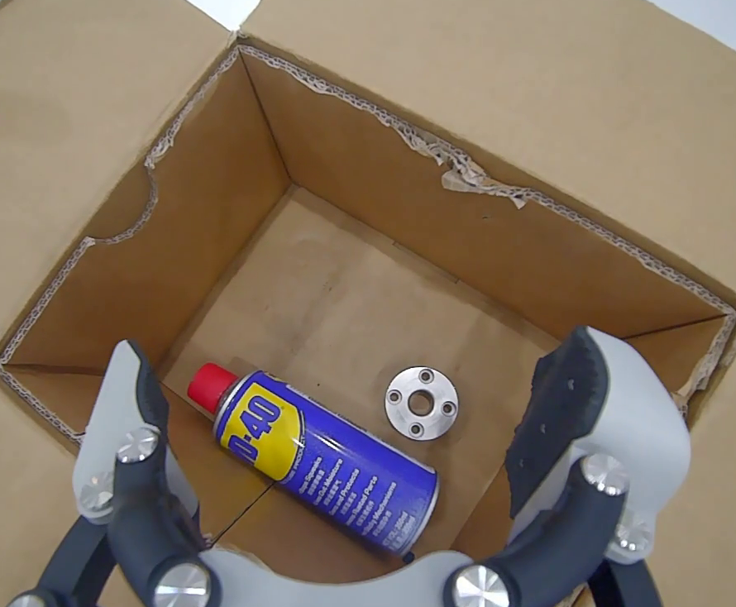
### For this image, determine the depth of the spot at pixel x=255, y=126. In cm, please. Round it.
Approximately 29 centimetres.

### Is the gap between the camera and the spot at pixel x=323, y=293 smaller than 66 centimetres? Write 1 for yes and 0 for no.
1

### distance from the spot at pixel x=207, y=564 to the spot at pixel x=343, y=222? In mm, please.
Roughly 327 millimetres in a straight line.

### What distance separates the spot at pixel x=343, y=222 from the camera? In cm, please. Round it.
I'd say 37 centimetres.

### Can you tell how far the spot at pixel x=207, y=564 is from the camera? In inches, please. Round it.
That's 2 inches.

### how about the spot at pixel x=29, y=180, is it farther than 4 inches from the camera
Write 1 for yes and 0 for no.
1

